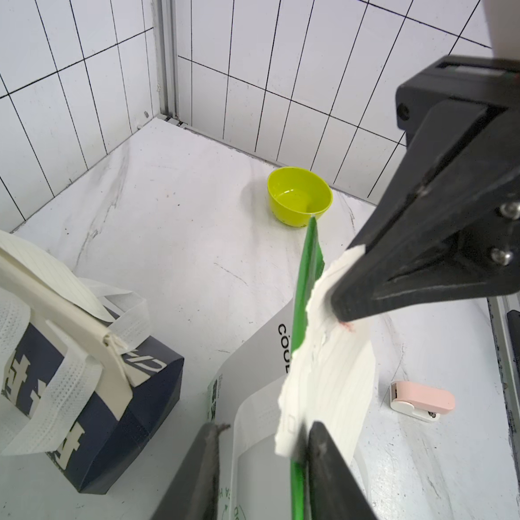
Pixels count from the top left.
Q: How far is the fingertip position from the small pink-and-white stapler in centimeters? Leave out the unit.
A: 33.2
